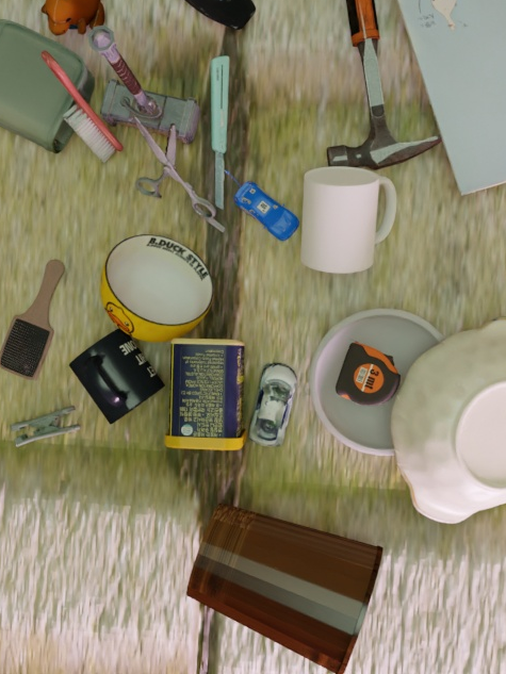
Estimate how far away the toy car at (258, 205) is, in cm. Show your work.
Endpoints: (225, 172), (296, 230)
Actual size ≈ 9.6 cm
Size in the image = sqrt((296 - 225)^2 + (230 - 172)^2) = 92 px
Focal length ≈ 980 px
Depth = focal length * actual size / size in the image = 980 * 9.6 / 92 = 102.3 cm
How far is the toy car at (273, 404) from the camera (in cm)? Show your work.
Endpoints: (283, 363), (264, 446)
Actual size ≈ 9.0 cm
Size in the image = sqrt((283 - 264)^2 + (446 - 363)^2) = 85 px
Depth = focal length * actual size / size in the image = 980 * 9.0 / 85 = 103.8 cm
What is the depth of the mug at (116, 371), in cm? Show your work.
Endpoints: (95, 342), (139, 406)
Actual size ≈ 8.0 cm
Size in the image = sqrt((139 - 95)^2 + (406 - 342)^2) = 78 px
Depth = focal length * actual size / size in the image = 980 * 8.0 / 78 = 100.5 cm
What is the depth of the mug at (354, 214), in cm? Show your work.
Endpoints: (347, 166), (347, 274)
Actual size ≈ 11.0 cm
Size in the image = 274 - 166 = 108 px
Depth = focal length * actual size / size in the image = 980 * 11.0 / 108 = 99.8 cm
